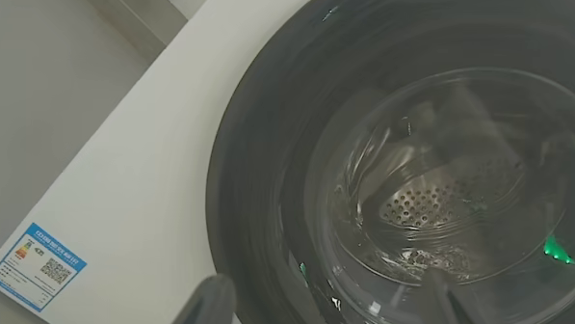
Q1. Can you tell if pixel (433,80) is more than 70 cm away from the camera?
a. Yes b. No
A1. b

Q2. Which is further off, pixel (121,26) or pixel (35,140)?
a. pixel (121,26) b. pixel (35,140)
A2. a

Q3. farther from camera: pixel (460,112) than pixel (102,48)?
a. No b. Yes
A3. a

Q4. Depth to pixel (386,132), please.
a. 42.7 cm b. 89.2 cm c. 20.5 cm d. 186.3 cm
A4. a

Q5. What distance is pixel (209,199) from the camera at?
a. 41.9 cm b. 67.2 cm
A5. a

